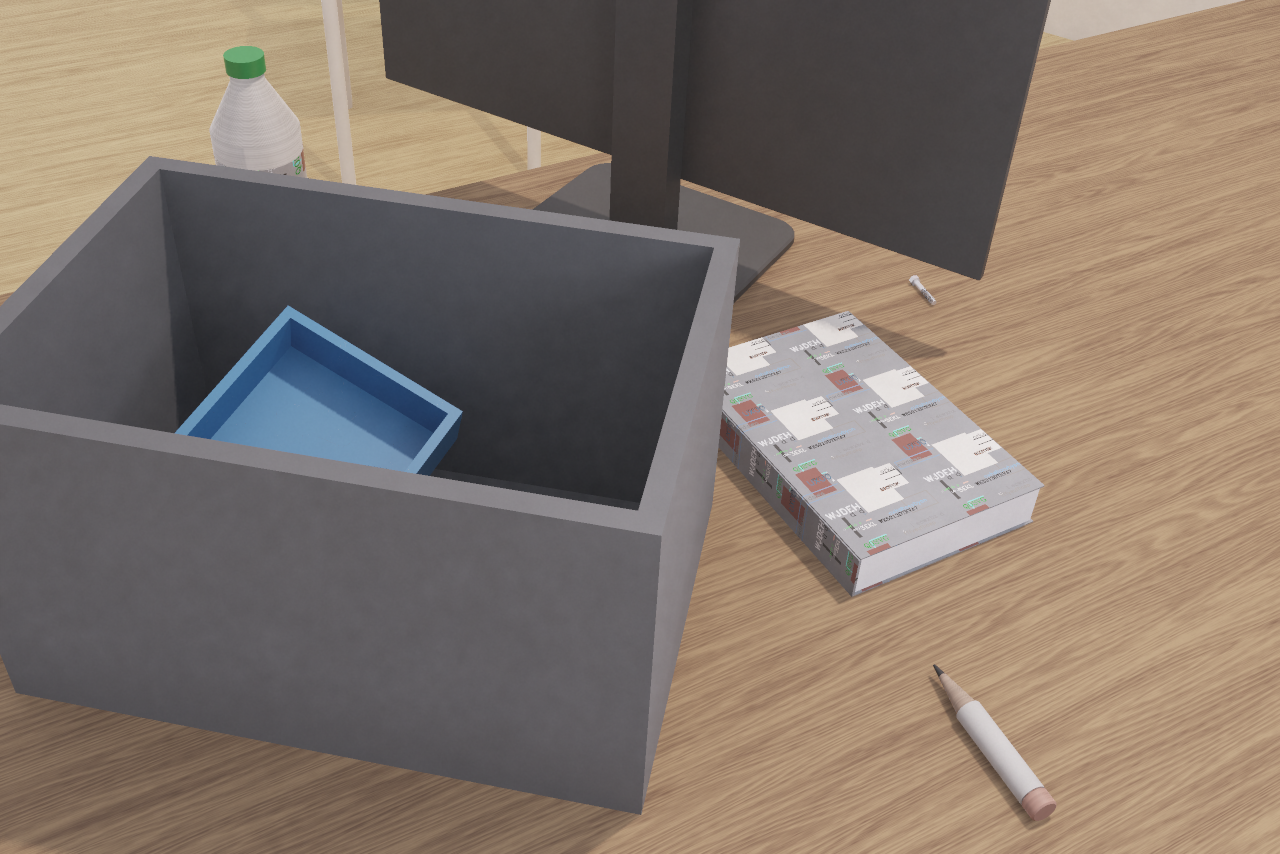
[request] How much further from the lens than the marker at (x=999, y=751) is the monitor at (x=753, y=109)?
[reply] 11.8 inches
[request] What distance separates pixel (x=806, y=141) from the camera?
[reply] 42.0 inches
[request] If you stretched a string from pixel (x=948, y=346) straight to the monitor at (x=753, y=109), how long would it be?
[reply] 9.9 inches
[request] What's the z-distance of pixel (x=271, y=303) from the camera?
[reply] 35.3 inches
